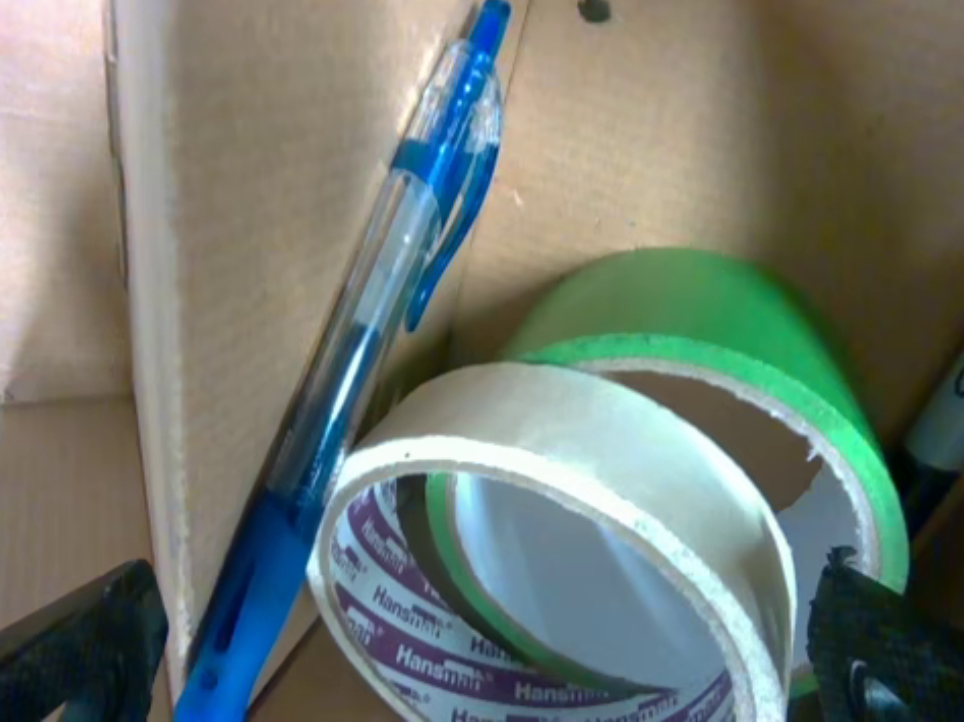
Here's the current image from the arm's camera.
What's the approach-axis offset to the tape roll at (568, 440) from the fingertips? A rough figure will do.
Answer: 1 cm
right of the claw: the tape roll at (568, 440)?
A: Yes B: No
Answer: A
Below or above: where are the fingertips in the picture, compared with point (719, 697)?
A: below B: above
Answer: B
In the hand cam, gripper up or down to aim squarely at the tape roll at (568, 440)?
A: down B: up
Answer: B
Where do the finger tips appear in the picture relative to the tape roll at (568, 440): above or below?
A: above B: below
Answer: B
